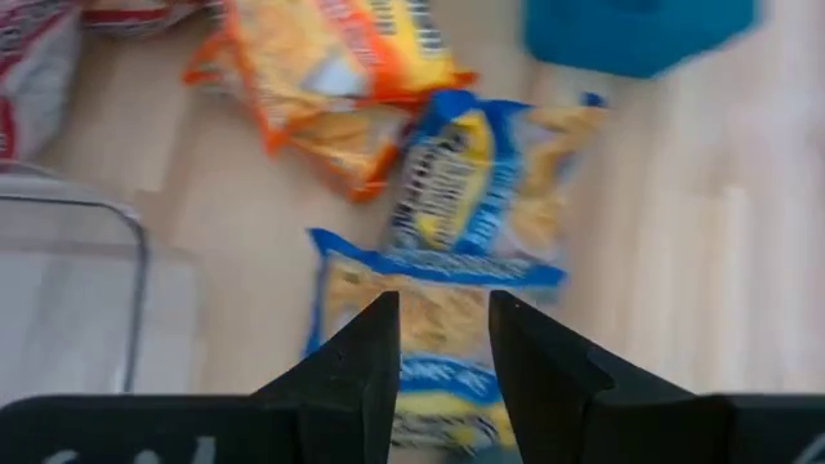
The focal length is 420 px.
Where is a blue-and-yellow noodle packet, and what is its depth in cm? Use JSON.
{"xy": [491, 148], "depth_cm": 23.1}
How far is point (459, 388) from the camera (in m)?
0.216
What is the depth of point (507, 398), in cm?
9.2
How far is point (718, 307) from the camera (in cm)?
28.6
